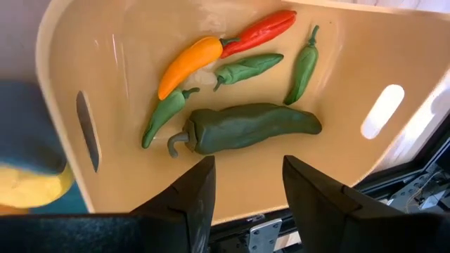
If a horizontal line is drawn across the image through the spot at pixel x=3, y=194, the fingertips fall above it.
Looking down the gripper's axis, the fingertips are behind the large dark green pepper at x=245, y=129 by 3 inches.
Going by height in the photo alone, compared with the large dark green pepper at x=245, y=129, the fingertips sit lower.
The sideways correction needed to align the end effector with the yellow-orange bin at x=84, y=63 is 3 inches to the left.
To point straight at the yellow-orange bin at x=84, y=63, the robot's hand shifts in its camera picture up.
